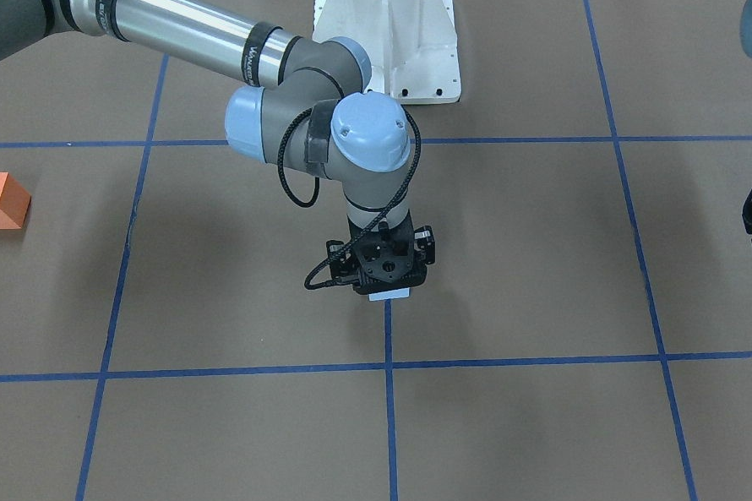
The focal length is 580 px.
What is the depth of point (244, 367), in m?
0.82
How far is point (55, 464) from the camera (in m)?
0.76
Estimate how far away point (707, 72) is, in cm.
110.1
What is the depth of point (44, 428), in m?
0.78
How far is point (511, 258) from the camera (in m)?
0.92
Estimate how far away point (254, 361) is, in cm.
82.9
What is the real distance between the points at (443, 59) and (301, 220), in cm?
41.0
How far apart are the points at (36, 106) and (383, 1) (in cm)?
61.3
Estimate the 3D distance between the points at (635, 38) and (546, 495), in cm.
87.5
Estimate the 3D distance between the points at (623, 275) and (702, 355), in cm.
16.4
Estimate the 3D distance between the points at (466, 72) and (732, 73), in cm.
50.6
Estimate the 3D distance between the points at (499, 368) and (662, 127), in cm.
55.1
